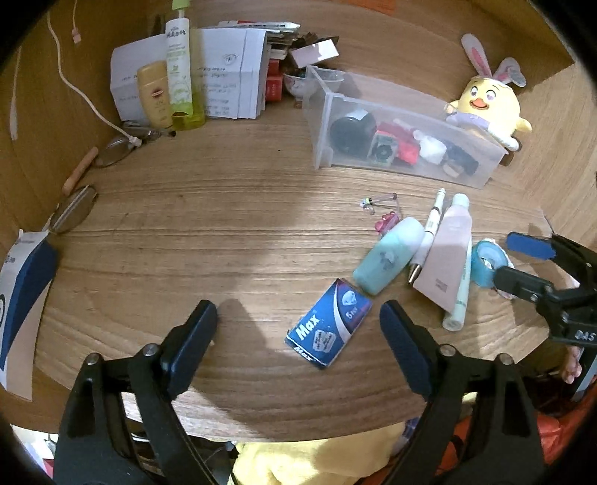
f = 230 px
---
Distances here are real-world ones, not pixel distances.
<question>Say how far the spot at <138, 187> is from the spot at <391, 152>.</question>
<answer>25 cm.</answer>
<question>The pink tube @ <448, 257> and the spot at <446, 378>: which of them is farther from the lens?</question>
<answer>The pink tube @ <448, 257>.</answer>
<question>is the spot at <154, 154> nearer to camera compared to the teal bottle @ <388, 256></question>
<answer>No.</answer>
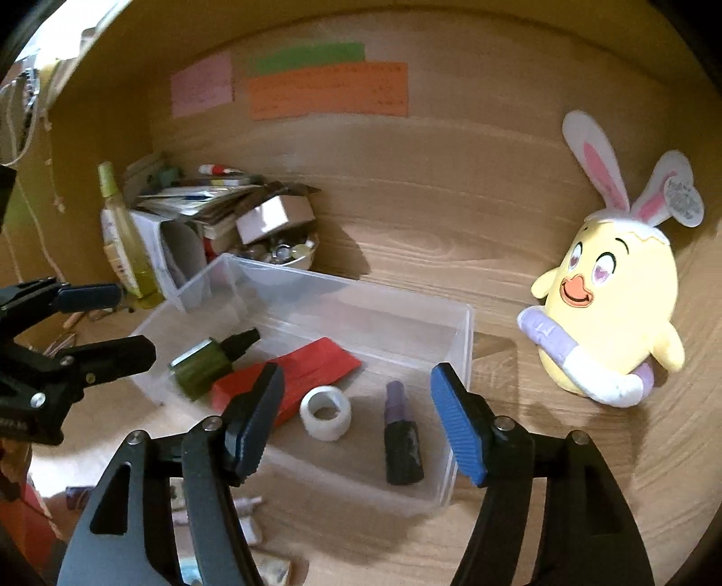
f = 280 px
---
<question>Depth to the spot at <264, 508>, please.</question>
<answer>15 cm.</answer>
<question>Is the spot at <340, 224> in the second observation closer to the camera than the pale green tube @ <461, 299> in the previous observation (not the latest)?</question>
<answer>No.</answer>
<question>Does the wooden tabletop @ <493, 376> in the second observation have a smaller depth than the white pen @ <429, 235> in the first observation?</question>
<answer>No.</answer>
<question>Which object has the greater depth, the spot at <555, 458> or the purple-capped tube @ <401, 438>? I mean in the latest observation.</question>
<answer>The purple-capped tube @ <401, 438>.</answer>
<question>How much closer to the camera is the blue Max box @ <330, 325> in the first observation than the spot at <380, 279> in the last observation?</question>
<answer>26 cm.</answer>
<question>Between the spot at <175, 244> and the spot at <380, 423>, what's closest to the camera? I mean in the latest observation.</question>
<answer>The spot at <380, 423>.</answer>
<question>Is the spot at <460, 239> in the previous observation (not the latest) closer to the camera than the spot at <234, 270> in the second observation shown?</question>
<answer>Yes.</answer>
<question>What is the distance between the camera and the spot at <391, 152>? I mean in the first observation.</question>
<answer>21 cm.</answer>
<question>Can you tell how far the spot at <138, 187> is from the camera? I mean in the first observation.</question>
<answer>18 cm.</answer>
